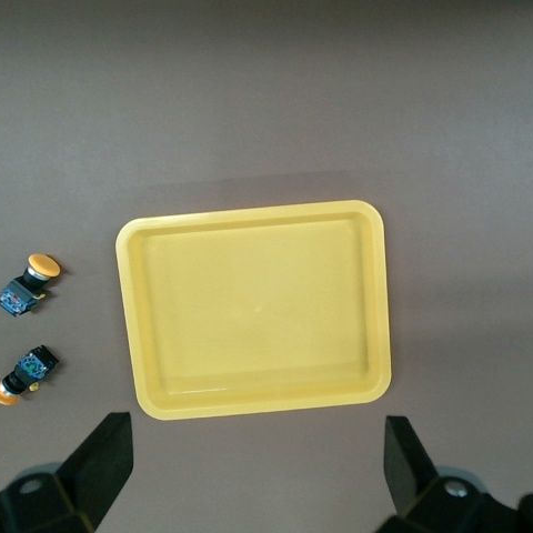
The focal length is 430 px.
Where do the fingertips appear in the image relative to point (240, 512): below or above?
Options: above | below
above

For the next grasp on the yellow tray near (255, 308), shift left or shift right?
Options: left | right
left

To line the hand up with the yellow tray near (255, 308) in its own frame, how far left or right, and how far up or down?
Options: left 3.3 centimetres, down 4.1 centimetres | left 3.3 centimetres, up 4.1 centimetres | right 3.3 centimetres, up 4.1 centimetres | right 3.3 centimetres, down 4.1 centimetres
left 3.3 centimetres, down 4.1 centimetres

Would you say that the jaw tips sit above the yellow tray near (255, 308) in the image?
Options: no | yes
no

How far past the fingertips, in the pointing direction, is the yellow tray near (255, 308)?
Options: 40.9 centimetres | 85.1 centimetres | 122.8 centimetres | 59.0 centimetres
40.9 centimetres

